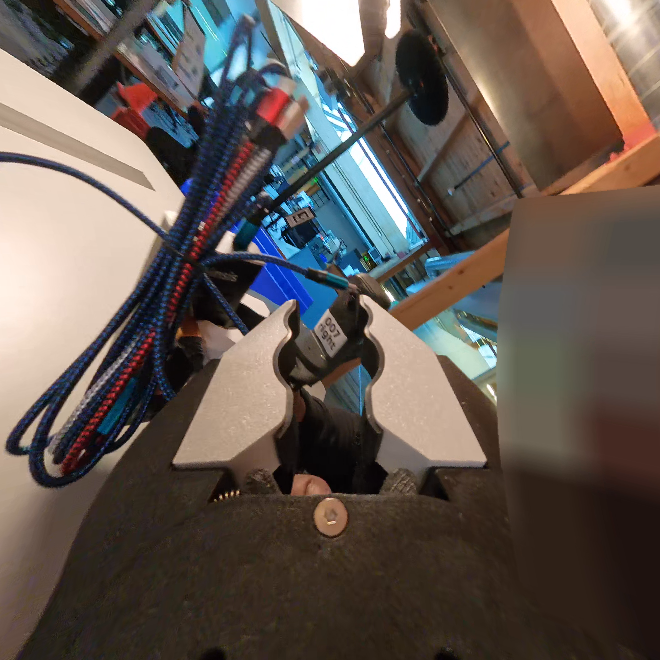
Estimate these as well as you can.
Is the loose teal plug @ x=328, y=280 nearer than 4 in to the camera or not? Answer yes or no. no
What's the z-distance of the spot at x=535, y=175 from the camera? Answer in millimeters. That's 1815 mm.
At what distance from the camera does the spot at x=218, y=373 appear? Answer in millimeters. It's 88 mm away.
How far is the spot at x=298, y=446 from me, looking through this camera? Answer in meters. Roughly 0.34 m from the viewpoint.
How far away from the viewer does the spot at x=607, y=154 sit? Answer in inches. About 68 in.
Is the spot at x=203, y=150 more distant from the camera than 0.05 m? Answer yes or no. yes
